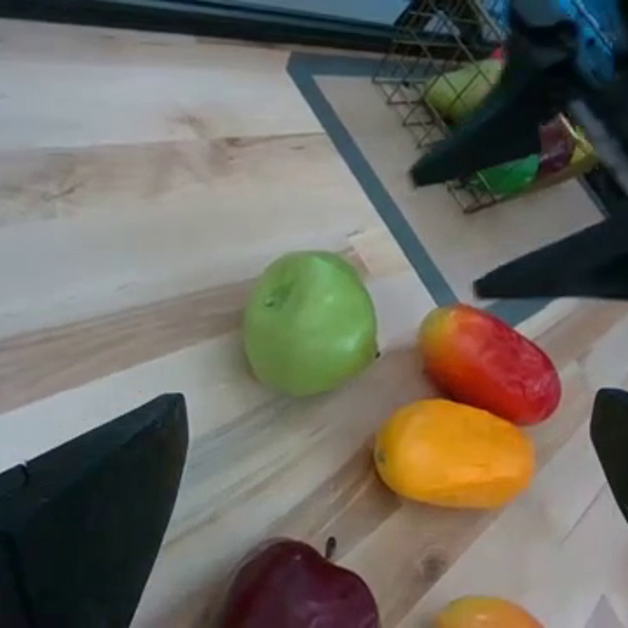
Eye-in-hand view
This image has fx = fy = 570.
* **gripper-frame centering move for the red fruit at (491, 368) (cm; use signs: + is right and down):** (8, 9)
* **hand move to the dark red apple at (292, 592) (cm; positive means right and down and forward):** (-3, 11, 7)
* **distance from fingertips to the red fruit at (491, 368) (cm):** 26
